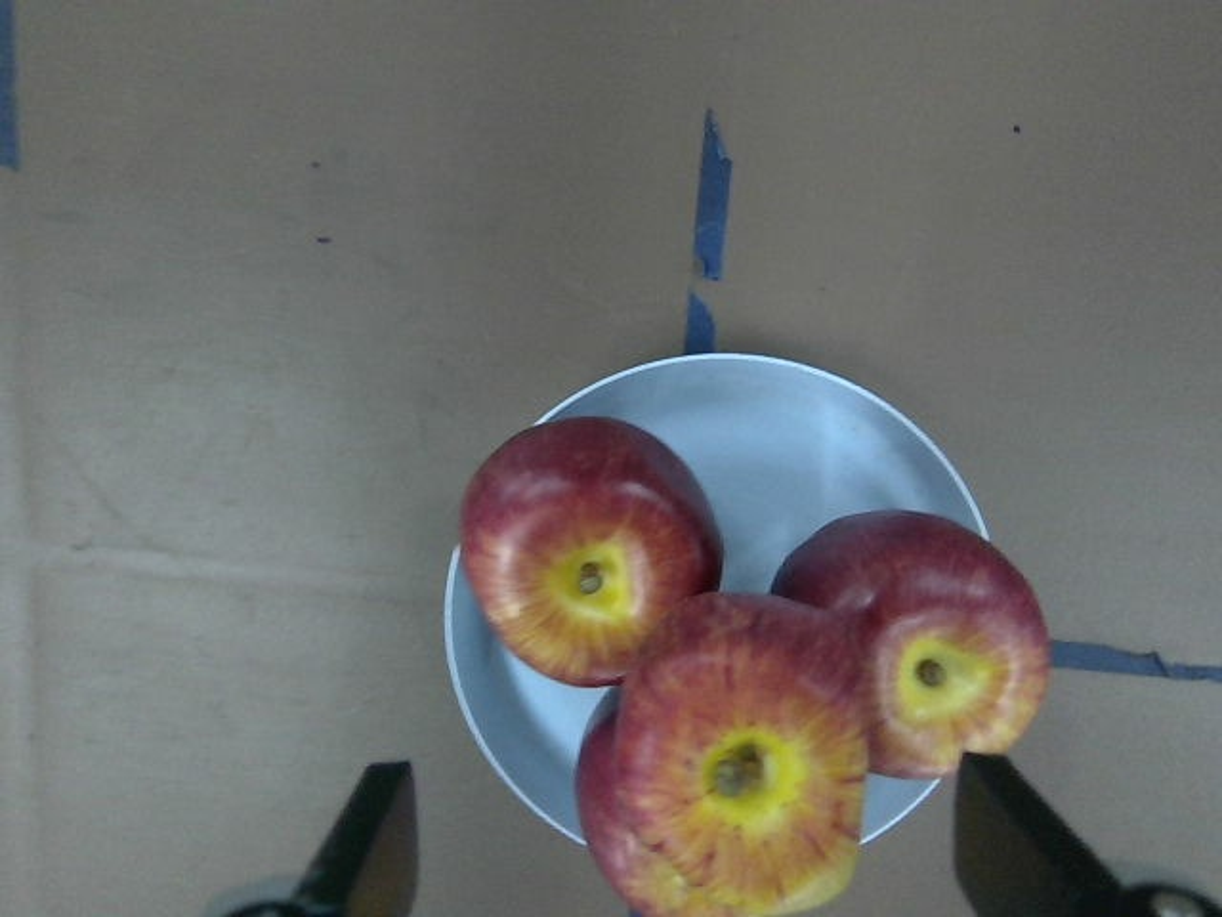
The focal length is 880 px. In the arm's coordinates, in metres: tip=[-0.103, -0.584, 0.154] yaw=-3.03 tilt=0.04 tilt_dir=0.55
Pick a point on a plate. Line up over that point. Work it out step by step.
Plate: at (802, 449)
Spot straight below the gripper: (677, 711)
Gap right in the picture ≈ 0.045 m
Gap up in the picture ≈ 0.046 m
Picture right, in the arm's axes = (cos(yaw), sin(yaw)) = (cos(-3.03), sin(-3.03)) = (-0.994, -0.111)
Picture up, in the arm's axes = (-sin(yaw), cos(yaw)) = (0.111, -0.994)
Move = gap right * picture right + gap up * picture up = 0.045 * (-0.994, -0.111) + 0.046 * (0.111, -0.994) = (-0.040, -0.051) m
Target = tip + move = (-0.103, -0.584) + (-0.040, -0.051) = (-0.143, -0.635) m
Length of the move = sqrt((-0.040)^2 + (-0.051)^2) = 0.065 m
Lined up already (within 0.02 m)? 0.065 >= 0.02, so no
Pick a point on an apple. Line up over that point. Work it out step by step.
Apple: at (739, 763)
Spot straight below the gripper: (677, 711)
Gap right in the picture ≈ 0.014 m
Gap up in the picture ≈ -0.013 m
Picture right, in the arm's axes = (cos(yaw), sin(yaw)) = (cos(-3.03), sin(-3.03)) = (-0.994, -0.111)
Picture up, in the arm's axes = (-sin(yaw), cos(yaw)) = (0.111, -0.994)
Move = gap right * picture right + gap up * picture up = 0.014 * (-0.994, -0.111) + (-0.013) * (0.111, -0.994) = (-0.015, 0.011) m
Target = tip + move = (-0.103, -0.584) + (-0.015, 0.011) = (-0.118, -0.573) m
Length of the move = sqrt((-0.015)^2 + 0.011^2) = 0.019 m
Lined up already (within 0.02 m)? 0.019 < 0.02, so yes
